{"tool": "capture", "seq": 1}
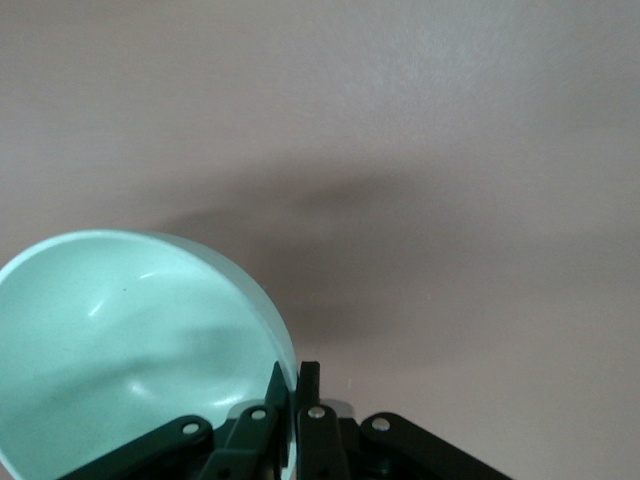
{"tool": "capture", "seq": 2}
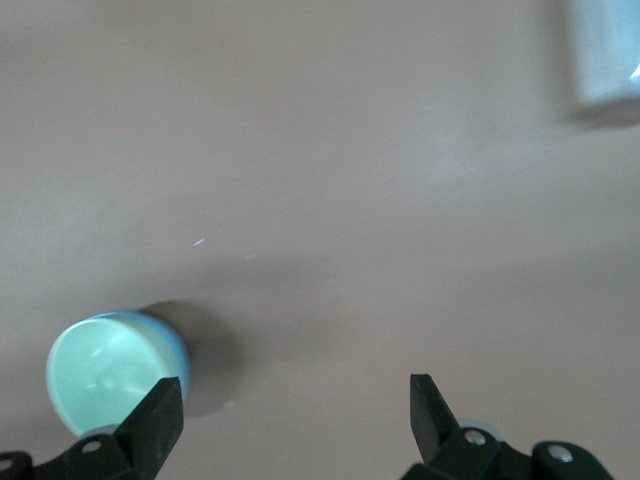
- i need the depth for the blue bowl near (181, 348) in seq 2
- 41.0 centimetres
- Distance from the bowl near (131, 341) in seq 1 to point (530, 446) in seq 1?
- 27.8 centimetres
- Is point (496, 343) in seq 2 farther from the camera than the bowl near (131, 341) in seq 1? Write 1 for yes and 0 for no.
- 1
